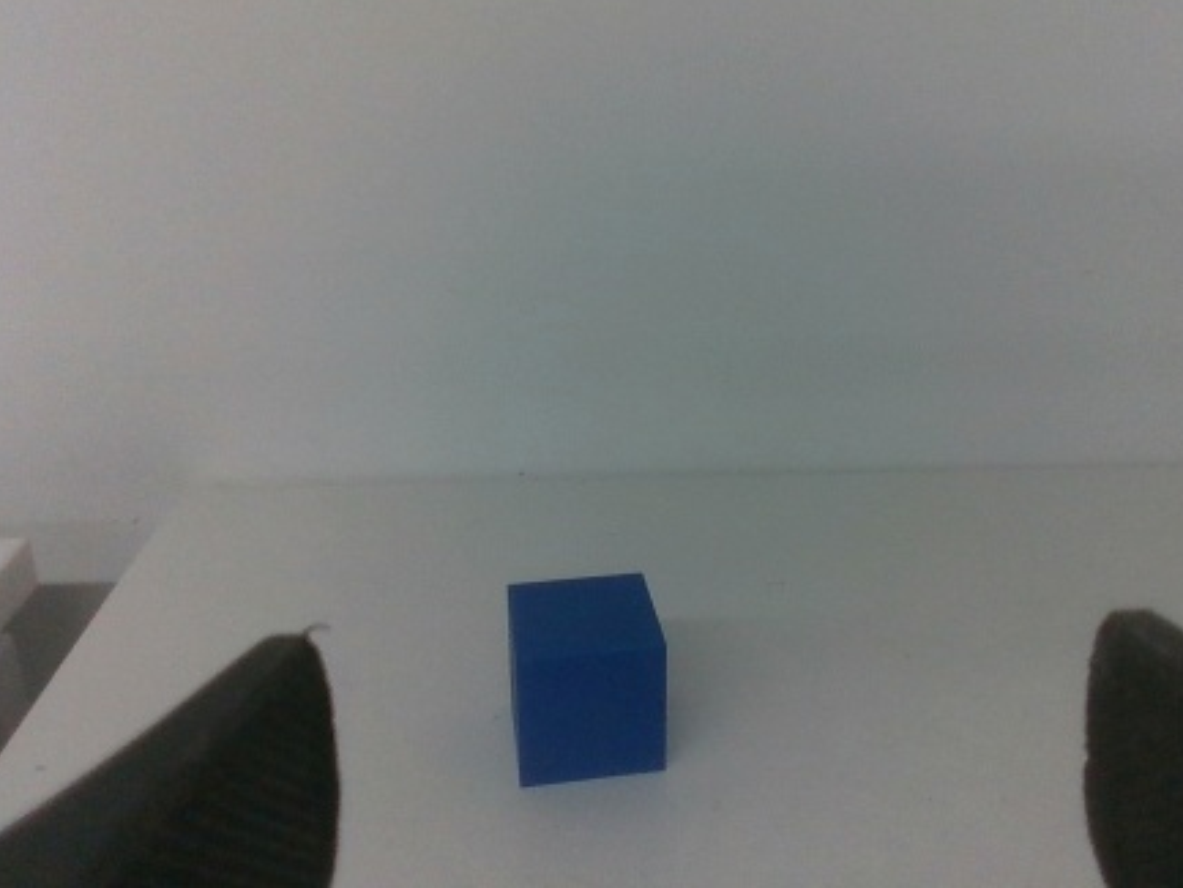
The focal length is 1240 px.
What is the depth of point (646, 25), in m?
0.569
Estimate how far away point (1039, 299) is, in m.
0.631
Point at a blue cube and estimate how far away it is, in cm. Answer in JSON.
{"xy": [588, 632], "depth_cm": 41.6}
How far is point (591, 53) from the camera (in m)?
0.572
